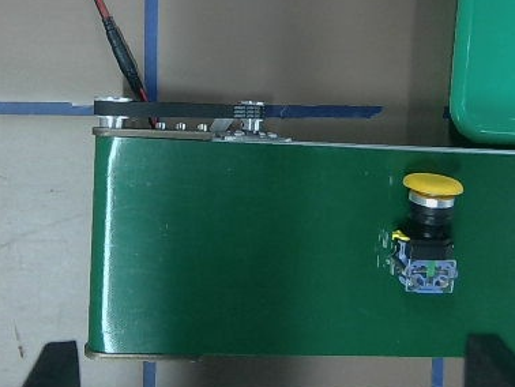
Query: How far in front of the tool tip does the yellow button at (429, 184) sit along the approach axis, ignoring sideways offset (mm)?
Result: 270
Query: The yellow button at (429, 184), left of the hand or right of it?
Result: right
